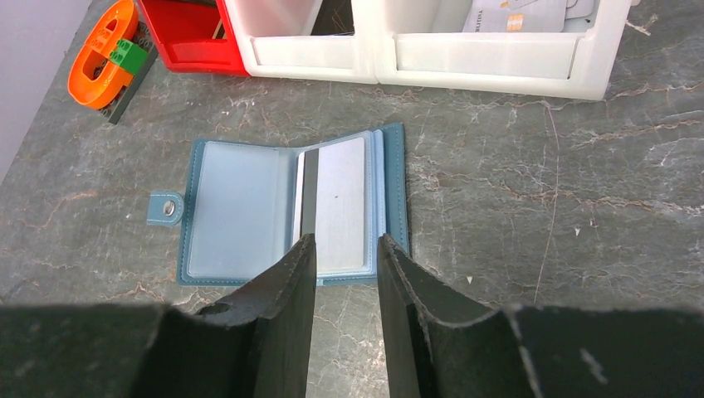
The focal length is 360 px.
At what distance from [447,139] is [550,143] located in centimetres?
5.7

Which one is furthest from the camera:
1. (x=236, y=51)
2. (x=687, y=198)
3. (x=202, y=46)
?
(x=202, y=46)

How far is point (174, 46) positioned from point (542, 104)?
1.043 feet

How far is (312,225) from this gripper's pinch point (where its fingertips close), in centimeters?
9.1

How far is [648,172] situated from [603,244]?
0.040m

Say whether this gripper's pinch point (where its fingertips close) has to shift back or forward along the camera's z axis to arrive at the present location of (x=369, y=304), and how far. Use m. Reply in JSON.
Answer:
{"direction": "forward", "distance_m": 0.065}

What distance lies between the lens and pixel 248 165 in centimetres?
25.4

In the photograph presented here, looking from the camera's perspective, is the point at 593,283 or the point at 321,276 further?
the point at 321,276

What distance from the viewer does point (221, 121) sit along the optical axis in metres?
0.334

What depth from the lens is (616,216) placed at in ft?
0.555

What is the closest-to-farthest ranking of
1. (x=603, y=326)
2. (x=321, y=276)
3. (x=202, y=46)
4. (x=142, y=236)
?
(x=603, y=326) < (x=321, y=276) < (x=202, y=46) < (x=142, y=236)

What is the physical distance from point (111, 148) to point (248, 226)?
0.289 meters

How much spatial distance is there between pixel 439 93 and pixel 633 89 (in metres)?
0.102

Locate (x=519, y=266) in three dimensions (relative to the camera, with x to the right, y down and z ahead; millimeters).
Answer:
(87, 34, 183)

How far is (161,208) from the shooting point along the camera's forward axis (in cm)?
22.8

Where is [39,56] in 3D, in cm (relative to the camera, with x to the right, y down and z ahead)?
(-53.5, -24.7, 61.3)

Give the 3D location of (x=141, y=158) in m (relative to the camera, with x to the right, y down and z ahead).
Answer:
(-0.223, -0.044, 0.382)

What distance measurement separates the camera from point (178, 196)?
8.77 inches

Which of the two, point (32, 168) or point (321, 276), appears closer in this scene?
point (321, 276)

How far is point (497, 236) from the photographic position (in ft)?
0.629

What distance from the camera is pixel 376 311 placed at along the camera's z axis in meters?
0.212

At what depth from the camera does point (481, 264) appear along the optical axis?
0.629ft

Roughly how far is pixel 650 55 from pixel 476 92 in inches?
3.34

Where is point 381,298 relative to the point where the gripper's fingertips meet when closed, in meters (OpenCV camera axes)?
(0.013, 0.018, -0.022)

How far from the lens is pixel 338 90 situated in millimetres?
275

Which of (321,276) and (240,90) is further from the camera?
(240,90)

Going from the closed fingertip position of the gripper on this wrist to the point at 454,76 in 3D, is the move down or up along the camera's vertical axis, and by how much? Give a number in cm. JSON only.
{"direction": "up", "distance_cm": 8.5}
